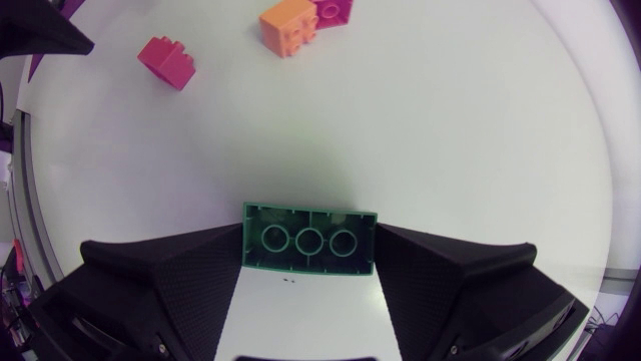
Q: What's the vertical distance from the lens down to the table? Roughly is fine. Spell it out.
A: Thirteen centimetres
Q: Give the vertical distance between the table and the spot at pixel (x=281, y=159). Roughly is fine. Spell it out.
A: Zero centimetres
